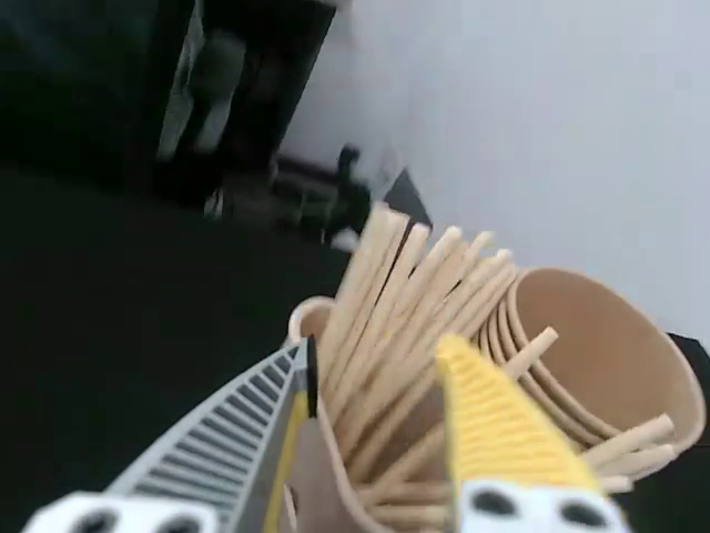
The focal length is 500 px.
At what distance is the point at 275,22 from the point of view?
1242 mm

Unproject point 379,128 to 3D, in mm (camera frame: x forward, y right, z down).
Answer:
(1330, 98, -346)

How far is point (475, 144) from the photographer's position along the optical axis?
100.0cm

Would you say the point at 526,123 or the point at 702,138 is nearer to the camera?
the point at 702,138

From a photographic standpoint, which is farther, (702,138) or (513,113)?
(513,113)

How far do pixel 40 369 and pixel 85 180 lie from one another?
0.471 meters

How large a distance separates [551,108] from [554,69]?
68mm

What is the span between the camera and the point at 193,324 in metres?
0.332

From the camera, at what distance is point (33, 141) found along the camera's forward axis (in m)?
0.625

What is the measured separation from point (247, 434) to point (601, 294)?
166 millimetres

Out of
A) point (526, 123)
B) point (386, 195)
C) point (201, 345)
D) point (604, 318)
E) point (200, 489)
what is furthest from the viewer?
point (386, 195)

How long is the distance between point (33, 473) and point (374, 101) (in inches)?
50.93

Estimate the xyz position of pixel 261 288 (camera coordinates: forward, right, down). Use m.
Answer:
(0.381, -0.062, 0.021)

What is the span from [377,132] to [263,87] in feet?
1.084

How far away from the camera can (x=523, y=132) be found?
2.941 ft

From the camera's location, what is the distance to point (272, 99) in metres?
1.378

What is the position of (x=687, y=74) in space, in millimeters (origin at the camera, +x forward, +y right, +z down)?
(657, 449, -241)

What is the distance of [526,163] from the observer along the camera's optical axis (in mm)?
881

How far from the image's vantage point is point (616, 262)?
714 millimetres

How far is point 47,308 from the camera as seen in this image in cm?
29.6

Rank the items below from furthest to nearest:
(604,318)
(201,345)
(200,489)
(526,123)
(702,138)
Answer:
1. (526,123)
2. (702,138)
3. (201,345)
4. (604,318)
5. (200,489)

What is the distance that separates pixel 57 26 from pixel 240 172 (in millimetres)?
826

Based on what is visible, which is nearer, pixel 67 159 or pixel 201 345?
pixel 201 345
